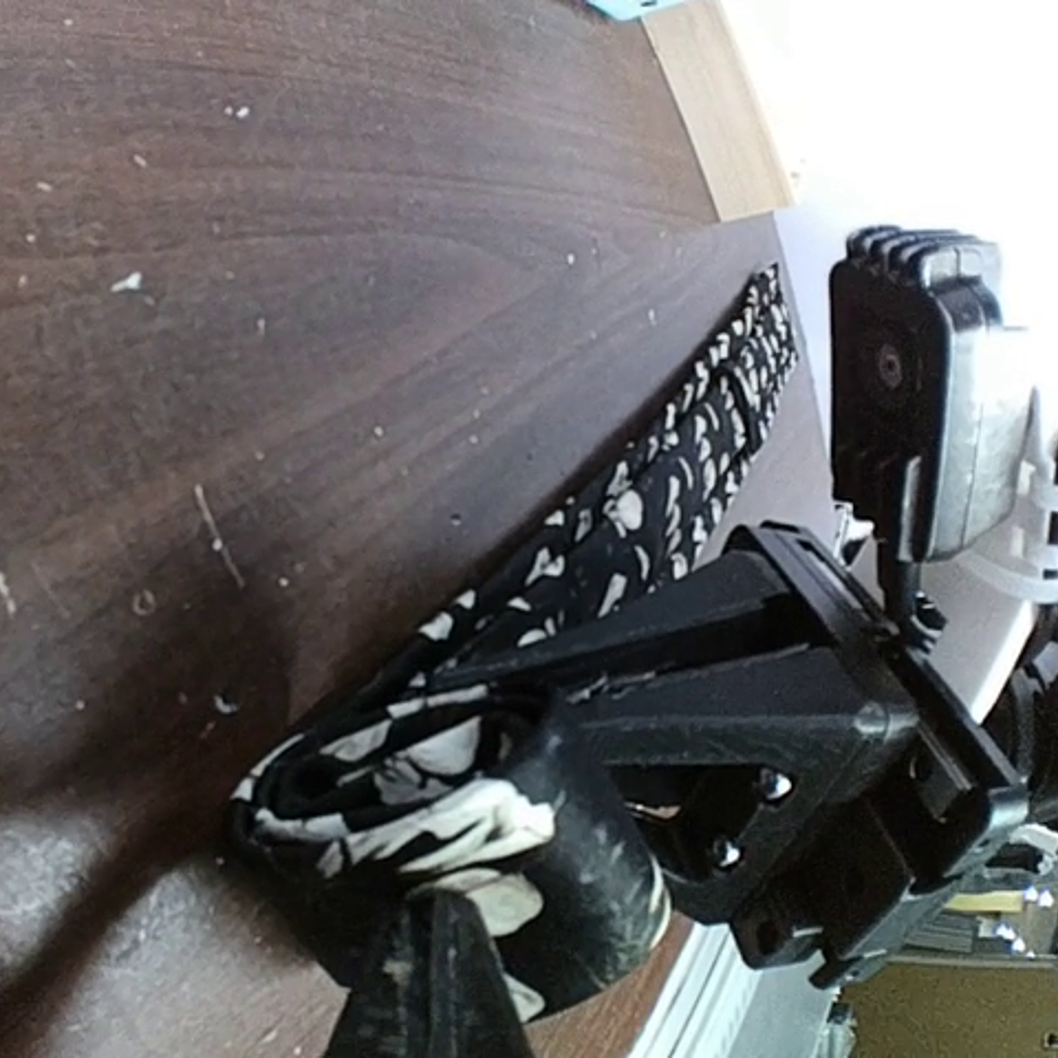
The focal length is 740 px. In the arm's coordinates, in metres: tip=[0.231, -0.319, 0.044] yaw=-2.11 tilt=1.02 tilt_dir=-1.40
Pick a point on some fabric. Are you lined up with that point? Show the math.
Fabric: pixel (413, 799)
Going straight down, the gripper lands at: (264, 877)
Offset right in the image ≈ 0.000 m
Offset up in the image ≈ 0.019 m
Image right, in the arm's axes = (cos(yaw), sin(yaw)) = (cos(-2.11), sin(-2.11)) = (-0.513, -0.858)
Image up, in the arm's axes = (-sin(yaw), cos(yaw)) = (0.858, -0.513)
Move = offset right * image right + offset up * image up = 0.000 * (-0.513, -0.858) + 0.019 * (0.858, -0.513) = (0.016, -0.010) m
Goal = tip + move = (0.231, -0.319) + (0.016, -0.010) = (0.247, -0.329) m
Distance to move = sqrt(0.016^2 + (-0.010)^2) = 0.019 m
Lined up (within 0.02 m)? 0.019 < 0.02, so yes
